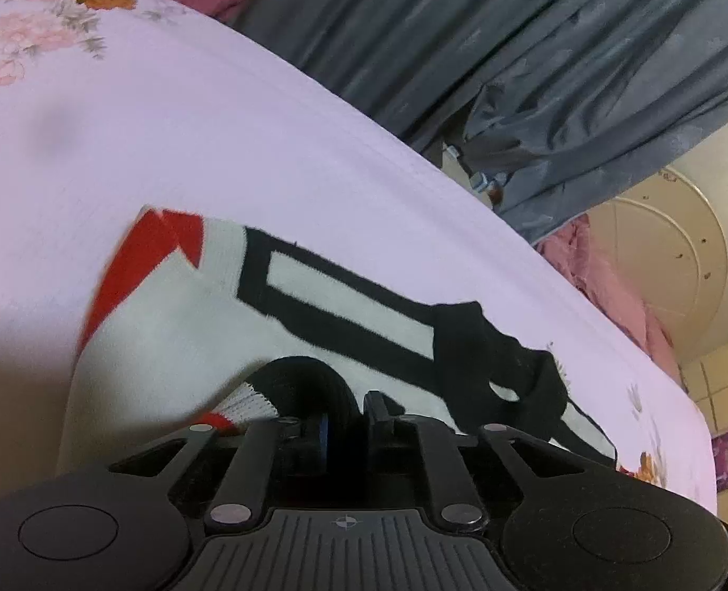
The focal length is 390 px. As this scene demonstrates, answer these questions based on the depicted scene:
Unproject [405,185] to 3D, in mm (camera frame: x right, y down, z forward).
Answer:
(33, -87, 302)

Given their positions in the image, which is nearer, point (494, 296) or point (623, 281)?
point (494, 296)

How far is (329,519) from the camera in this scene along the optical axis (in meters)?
0.059

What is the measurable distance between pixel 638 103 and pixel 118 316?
141.6 centimetres

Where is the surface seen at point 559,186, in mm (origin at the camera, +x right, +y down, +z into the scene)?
(698, -392, 1254)

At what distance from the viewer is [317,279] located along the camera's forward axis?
7.85 inches

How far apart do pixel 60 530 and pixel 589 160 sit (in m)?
1.500

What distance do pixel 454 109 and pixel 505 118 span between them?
6.92 inches

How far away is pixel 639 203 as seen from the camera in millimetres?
1348

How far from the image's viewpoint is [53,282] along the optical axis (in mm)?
126

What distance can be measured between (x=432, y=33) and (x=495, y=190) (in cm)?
57.1

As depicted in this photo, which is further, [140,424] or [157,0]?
[157,0]

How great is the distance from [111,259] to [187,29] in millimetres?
226

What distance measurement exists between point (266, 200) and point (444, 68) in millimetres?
1187

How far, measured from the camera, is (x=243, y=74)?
0.255 meters

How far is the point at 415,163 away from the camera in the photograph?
1.094ft

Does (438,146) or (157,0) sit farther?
(438,146)

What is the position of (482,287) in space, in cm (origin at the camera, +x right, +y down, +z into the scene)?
(9.3, -0.7, 30.0)

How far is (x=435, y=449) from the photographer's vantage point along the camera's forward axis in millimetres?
83

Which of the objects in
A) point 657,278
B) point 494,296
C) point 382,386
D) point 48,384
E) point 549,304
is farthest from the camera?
point 657,278

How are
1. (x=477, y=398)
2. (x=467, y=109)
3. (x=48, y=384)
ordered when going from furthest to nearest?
1. (x=467, y=109)
2. (x=477, y=398)
3. (x=48, y=384)

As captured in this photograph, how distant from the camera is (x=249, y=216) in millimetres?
201

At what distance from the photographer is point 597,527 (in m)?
0.051
